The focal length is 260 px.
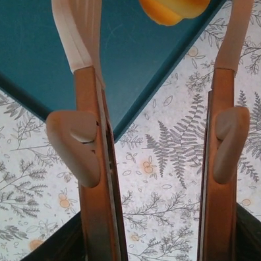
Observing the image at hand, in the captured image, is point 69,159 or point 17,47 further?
point 17,47

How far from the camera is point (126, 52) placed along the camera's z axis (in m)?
0.230

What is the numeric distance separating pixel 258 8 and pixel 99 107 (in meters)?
0.178

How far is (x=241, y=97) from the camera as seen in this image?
0.722ft

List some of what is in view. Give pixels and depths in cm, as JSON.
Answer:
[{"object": "teal tray", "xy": [10, 36], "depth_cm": 25.4}]

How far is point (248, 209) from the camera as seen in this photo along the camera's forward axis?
0.832ft

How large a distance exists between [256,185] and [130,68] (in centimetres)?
16.7

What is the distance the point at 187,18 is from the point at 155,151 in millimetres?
128

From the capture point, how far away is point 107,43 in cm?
23.1

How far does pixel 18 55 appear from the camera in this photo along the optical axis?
0.849ft

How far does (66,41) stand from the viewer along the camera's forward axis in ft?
0.315

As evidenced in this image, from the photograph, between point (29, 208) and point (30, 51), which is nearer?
point (30, 51)

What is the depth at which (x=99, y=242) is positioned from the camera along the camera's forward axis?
77 mm

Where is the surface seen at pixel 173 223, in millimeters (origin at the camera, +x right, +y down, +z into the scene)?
(48, 103, 283)

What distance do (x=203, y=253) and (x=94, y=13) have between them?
101mm

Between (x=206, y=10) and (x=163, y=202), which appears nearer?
(x=206, y=10)

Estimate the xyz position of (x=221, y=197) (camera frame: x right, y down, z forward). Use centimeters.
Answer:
(2.8, 2.1, 7.6)

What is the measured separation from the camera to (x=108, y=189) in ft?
0.267
